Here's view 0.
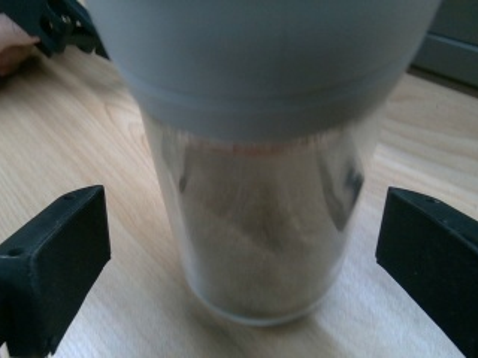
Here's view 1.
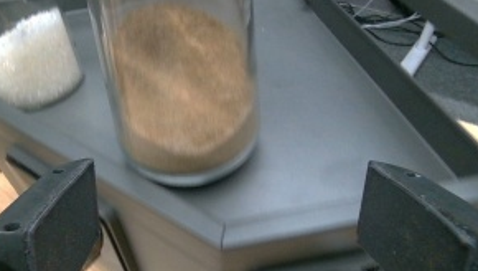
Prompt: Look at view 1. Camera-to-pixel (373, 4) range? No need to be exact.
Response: 1941 mm

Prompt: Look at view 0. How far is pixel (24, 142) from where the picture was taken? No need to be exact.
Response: 162 mm

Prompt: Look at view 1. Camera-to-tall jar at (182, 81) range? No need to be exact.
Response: 134 mm

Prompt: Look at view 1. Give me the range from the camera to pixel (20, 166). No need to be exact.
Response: 176 mm

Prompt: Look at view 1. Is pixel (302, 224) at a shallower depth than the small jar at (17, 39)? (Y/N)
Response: Y

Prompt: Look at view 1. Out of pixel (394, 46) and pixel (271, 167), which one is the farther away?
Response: pixel (394, 46)

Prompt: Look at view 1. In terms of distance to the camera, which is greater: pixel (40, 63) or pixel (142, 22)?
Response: pixel (40, 63)

